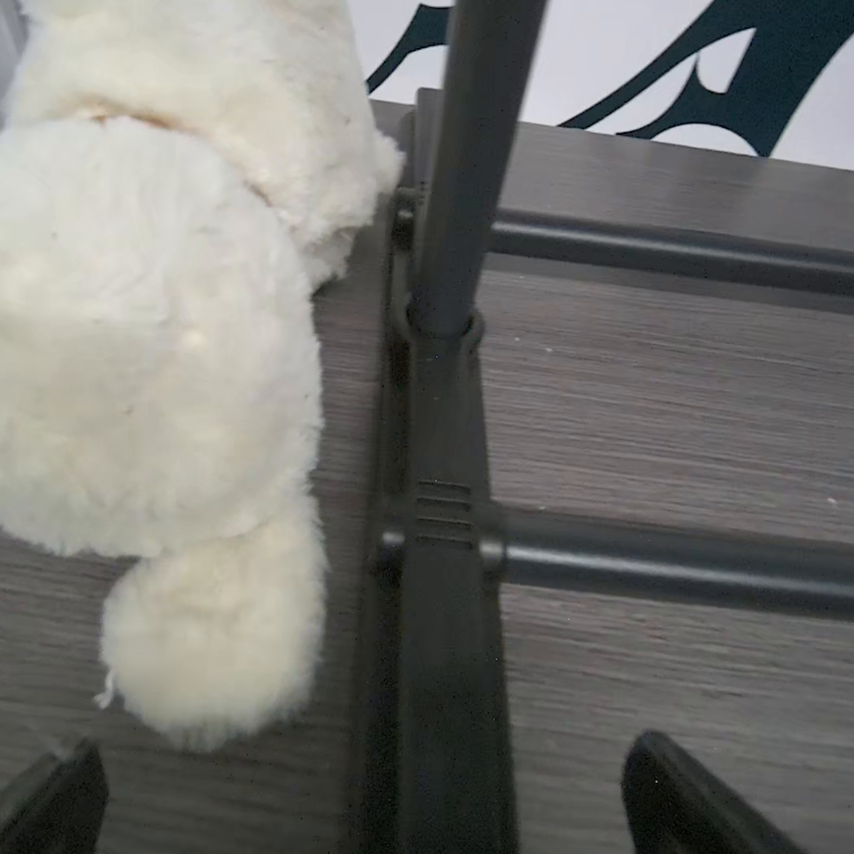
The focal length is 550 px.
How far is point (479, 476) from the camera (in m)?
0.152
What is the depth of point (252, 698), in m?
0.134
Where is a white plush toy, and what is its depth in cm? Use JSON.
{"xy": [80, 326], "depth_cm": 10.9}
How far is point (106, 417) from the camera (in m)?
0.114
